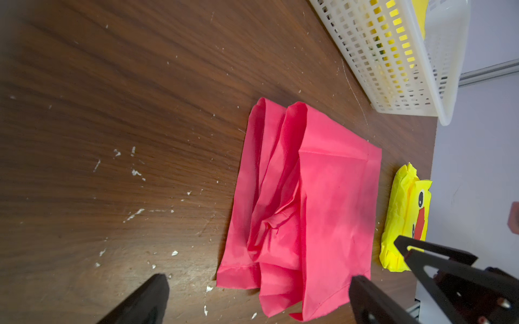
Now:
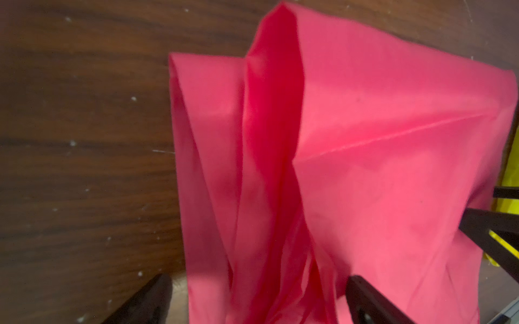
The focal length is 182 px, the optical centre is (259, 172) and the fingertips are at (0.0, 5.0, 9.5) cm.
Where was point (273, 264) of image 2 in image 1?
[278, 192]
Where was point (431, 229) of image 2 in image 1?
[340, 199]
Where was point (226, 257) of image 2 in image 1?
[256, 186]
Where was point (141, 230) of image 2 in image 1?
[224, 161]
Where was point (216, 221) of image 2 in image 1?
[258, 166]
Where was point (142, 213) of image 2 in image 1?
[226, 153]
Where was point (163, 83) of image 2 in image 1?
[249, 105]
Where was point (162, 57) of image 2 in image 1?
[251, 96]
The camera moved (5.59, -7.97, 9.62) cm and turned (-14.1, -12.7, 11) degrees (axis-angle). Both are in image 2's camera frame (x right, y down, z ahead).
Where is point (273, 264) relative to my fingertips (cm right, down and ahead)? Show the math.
Same point in image 1: (278, 192)
Lens distortion: small
Without the rotation = (278, 192) rotated by (14.1, 12.7, -11) degrees = (320, 139)
Parallax in y = 139 − 264 = -125 px
Pixels from centre = 139 − 172 = -33 px
Depth = (focal length × move down − pixels from centre × move ahead) ÷ parallax = (182 × (-7.97) − (-33) × 9.62) ÷ (-125) = (-1450.54 − (-317.46)) ÷ (-125) = -1133.08 ÷ (-125) = 9.1 cm
Right of the camera ≈ 0.7 cm
Down from the camera ≈ 4.2 cm
From the fingertips = (right, down, depth) − fingertips = (0.7, 4.2, 9.1) − (0.0, 5.0, 9.5) = (0.7, -0.8, -0.4) cm
Would closing now pinch that exact spot? yes
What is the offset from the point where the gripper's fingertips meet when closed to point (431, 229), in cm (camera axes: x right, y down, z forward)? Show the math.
Same point in image 1: (340, 199)
Lens distortion: small
Without the rotation = (340, 199) rotated by (14.1, 12.7, -11) degrees = (395, 132)
Parallax in y = 132 − 229 = -97 px
Pixels from centre = 132 − 172 = -40 px
Depth = (focal length × move down − pixels from centre × move ahead) ÷ parallax = (182 × (-7.97) − (-40) × 9.62) ÷ (-97) = (-1450.54 − (-384.8)) ÷ (-97) = -1065.74 ÷ (-97) = 11.0 cm
Right of the camera ≈ 10.4 cm
Down from the camera ≈ 3.2 cm
From the fingertips = (right, down, depth) − fingertips = (10.4, 3.2, 11.0) − (0.0, 5.0, 9.5) = (10.4, -1.8, 1.5) cm
Would closing now pinch that exact spot? no
